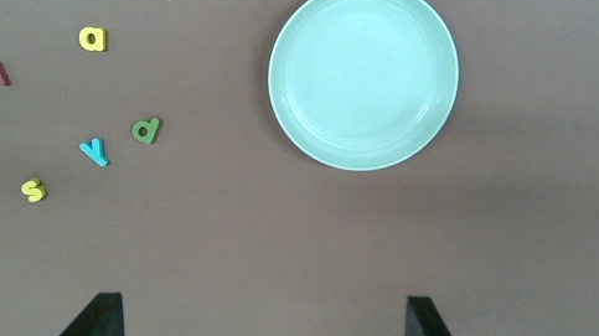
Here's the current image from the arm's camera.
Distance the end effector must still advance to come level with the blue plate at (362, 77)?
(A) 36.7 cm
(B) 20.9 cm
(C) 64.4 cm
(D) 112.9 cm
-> A
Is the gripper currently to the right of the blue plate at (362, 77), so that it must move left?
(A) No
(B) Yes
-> A
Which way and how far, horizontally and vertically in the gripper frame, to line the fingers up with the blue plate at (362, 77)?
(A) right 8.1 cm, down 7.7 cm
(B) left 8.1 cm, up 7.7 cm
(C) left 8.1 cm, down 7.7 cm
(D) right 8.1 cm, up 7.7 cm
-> D
